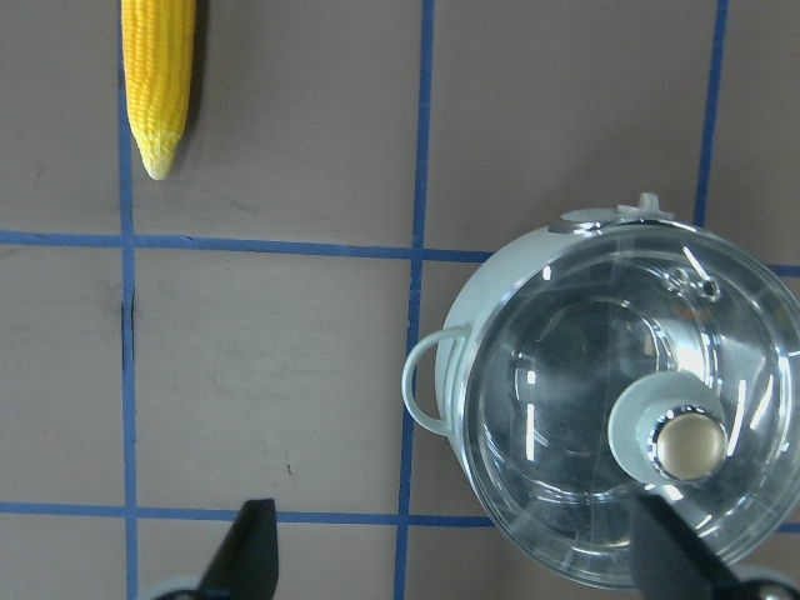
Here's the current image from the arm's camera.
> From the wrist camera view, how far is the corn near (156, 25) from the fingertips? Roughly is fine.
41 cm
